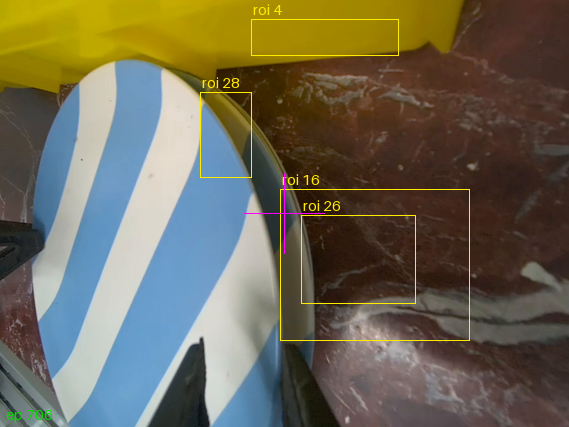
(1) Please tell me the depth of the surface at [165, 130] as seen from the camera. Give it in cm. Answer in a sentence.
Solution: Looking through the camera, the surface at [165, 130] is about 12.8 centimetres away.
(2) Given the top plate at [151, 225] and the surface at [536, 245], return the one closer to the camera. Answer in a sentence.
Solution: Measured from the camera, the closer of the top plate at [151, 225] and the surface at [536, 245] is the surface at [536, 245].
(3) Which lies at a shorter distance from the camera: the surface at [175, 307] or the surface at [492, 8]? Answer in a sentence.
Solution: Between the surface at [175, 307] and the surface at [492, 8], the lens is nearest to the surface at [492, 8].
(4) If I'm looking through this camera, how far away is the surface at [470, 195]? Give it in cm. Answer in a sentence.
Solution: The surface at [470, 195] lies at roughly 12.5 centimetres from the camera.
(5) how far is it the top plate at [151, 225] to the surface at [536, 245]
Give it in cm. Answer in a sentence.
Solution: Measured point to point, the top plate at [151, 225] and the surface at [536, 245] are 15.1 centimetres apart.
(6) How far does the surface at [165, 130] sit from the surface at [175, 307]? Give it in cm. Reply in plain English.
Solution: Straight-line distance, the surface at [175, 307] to the surface at [165, 130]: 7.6 centimetres.
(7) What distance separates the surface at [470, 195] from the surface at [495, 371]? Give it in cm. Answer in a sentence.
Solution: The straight-line distance between the surface at [470, 195] and the surface at [495, 371] is 6.0 centimetres.
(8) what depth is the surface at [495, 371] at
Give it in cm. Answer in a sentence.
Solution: The surface at [495, 371] is at a depth of 12.9 centimetres.
